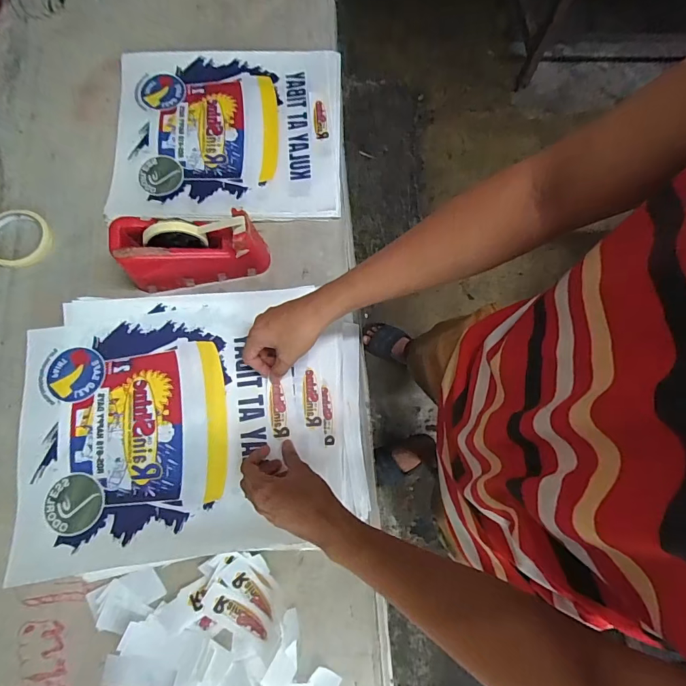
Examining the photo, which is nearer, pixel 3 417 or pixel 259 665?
pixel 259 665

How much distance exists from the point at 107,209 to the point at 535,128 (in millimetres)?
1702

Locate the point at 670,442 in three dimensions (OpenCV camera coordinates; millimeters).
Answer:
(189, 57, 236)

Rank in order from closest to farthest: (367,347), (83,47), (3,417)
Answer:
(3,417) → (83,47) → (367,347)

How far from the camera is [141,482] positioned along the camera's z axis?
1.745 feet

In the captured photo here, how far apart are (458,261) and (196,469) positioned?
420 millimetres

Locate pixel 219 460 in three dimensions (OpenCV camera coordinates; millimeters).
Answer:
(-165, 157, 543)

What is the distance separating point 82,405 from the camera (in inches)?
21.80

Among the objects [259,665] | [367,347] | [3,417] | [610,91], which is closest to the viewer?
[259,665]

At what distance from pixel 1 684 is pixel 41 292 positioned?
0.52 m

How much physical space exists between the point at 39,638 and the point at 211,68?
0.93 m

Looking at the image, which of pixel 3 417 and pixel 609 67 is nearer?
pixel 3 417

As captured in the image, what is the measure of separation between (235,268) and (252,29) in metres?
0.57

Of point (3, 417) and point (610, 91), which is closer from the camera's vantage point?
point (3, 417)

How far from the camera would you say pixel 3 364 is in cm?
60.4

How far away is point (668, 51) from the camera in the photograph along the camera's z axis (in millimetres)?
1652

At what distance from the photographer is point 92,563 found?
49.9 cm

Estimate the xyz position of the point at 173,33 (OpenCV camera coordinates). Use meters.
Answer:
(-0.349, -0.639, 0.841)

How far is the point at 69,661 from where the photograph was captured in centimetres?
51.2

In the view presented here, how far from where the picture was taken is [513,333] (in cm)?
44.7

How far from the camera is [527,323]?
16.82 inches

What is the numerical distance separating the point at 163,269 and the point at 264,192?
0.21 m

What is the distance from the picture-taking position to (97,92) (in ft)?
2.44
